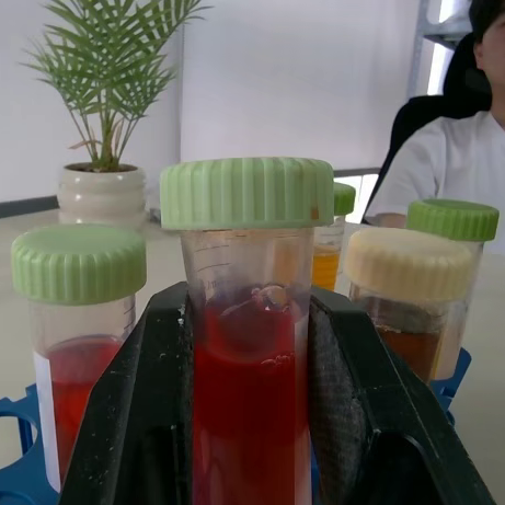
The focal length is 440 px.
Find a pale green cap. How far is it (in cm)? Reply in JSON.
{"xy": [65, 263], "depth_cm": 10.4}
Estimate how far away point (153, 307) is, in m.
0.079
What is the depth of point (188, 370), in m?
0.072
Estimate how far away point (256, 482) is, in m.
0.083
